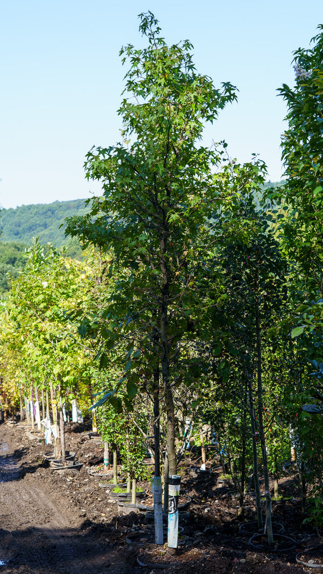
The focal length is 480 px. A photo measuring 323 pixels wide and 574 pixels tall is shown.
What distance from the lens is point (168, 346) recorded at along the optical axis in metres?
8.01

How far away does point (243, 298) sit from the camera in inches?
360

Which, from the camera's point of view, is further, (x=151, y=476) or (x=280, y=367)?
(x=151, y=476)

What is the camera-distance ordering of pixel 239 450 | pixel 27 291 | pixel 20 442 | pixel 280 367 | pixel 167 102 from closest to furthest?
pixel 167 102 < pixel 280 367 < pixel 239 450 < pixel 27 291 < pixel 20 442

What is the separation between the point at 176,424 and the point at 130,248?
14.4 ft

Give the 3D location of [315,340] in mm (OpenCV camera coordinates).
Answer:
(1995, 699, 6195)

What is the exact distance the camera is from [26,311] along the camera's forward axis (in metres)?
17.4

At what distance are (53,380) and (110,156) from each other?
1234 cm

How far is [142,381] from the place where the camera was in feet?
29.0

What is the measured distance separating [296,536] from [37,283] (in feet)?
37.3

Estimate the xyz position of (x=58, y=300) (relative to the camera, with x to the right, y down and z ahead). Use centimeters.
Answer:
(-369, 50, 1709)

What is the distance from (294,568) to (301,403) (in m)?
2.54

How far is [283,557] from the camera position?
26.8 feet

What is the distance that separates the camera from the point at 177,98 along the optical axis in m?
7.77

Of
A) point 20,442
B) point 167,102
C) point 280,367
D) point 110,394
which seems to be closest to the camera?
point 110,394

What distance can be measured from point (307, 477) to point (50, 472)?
1136cm

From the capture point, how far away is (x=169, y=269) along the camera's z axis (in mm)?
8273

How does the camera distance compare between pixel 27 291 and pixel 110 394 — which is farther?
pixel 27 291

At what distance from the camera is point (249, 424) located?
1058 cm

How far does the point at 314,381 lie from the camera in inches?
295

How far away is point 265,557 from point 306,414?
2.84 metres

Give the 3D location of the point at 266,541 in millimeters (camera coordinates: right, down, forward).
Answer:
(2062, 5014, 9398)

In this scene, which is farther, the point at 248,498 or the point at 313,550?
the point at 248,498
